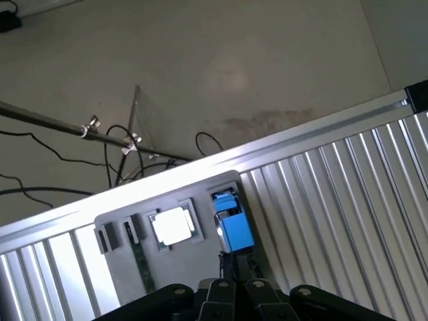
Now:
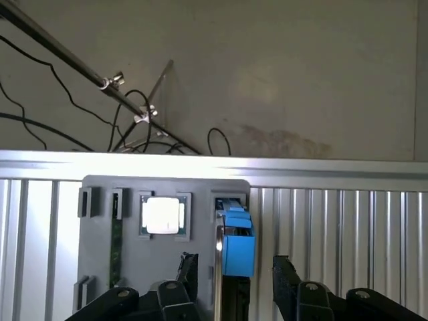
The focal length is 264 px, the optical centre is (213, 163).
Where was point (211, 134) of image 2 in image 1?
[198, 139]
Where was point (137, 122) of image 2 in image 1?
[126, 154]
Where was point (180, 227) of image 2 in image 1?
[191, 230]
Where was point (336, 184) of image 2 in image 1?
[312, 143]
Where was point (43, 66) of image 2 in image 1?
[25, 137]
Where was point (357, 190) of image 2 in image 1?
[333, 142]
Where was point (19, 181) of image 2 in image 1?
[40, 243]
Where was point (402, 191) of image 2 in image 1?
[372, 128]
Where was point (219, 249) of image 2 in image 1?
[220, 233]
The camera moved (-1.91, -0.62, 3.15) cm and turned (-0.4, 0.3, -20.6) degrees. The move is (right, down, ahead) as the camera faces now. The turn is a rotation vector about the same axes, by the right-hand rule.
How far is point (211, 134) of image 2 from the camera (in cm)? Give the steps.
Match in image 1: (198, 139)
Lens distortion: small
With the camera's turn undone = (198, 139) rotated by (0.4, -0.3, 20.6) degrees = (206, 133)
Shift in x = 206 - 211 = -5 px, too small to triangulate
Depth by eye ~ 117.9 cm
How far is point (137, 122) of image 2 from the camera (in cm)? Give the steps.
Match in image 1: (126, 154)
Lens distortion: small
With the camera's turn undone = (126, 154) rotated by (0.4, -0.3, 20.6) degrees = (134, 122)
Shift in x = 134 - 137 = -3 px, too small to triangulate
Depth by eye ~ 81.5 cm
